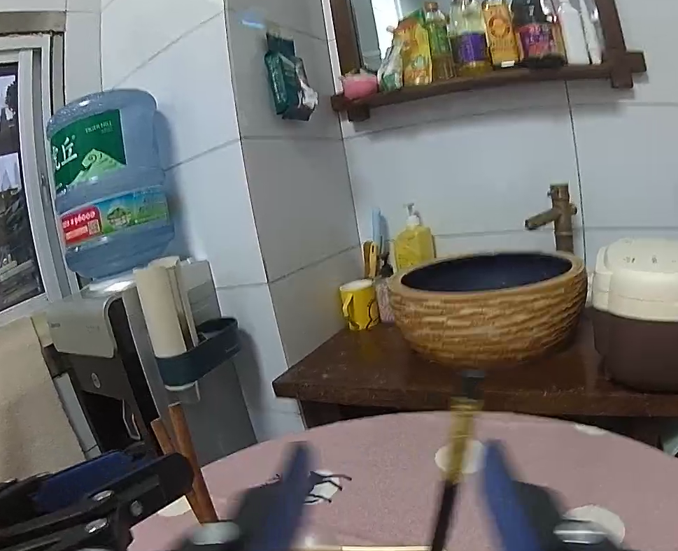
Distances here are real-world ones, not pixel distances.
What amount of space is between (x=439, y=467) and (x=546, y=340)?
31.0 cm

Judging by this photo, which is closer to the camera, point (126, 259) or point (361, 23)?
point (126, 259)

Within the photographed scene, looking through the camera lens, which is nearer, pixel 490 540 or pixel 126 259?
pixel 490 540

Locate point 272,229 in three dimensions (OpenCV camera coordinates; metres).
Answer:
(-0.138, -0.098, 0.881)

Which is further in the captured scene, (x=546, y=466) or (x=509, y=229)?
(x=509, y=229)

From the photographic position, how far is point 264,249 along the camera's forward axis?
0.859 metres

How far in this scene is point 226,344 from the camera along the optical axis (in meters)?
0.824

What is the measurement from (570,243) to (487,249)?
8.72 inches

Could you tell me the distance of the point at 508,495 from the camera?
0.278 ft

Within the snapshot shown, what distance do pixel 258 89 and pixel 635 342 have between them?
836 mm

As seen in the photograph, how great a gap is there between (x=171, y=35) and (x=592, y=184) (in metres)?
1.029

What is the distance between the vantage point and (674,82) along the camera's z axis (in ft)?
2.248

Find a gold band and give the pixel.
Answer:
[461,431]

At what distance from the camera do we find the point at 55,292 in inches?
36.31

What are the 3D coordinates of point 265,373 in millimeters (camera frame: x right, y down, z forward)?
(-166, 213, 929)

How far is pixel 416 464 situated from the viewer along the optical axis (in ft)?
1.556

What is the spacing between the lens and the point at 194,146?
0.869 m

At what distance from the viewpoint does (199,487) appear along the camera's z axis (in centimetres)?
20.3
